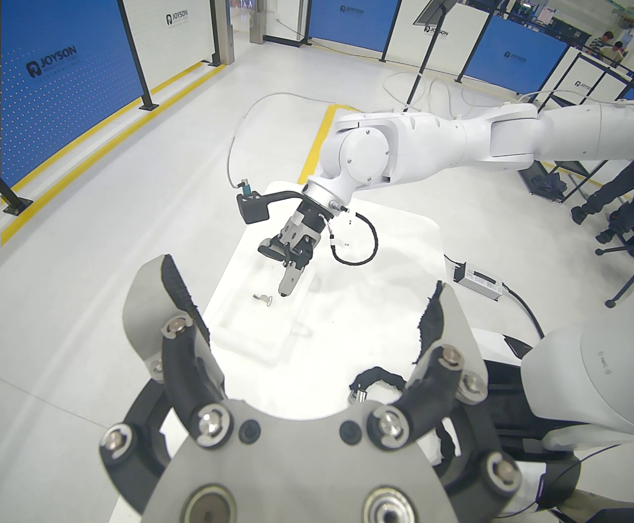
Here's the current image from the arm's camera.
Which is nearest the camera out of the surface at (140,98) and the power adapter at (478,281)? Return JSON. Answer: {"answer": "power adapter at (478,281)"}
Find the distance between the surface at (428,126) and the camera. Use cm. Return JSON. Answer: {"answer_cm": 35}
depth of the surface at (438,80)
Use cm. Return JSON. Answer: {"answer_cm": 377}
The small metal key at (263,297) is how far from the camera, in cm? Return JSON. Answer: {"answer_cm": 55}
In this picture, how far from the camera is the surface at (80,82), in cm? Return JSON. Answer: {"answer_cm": 155}
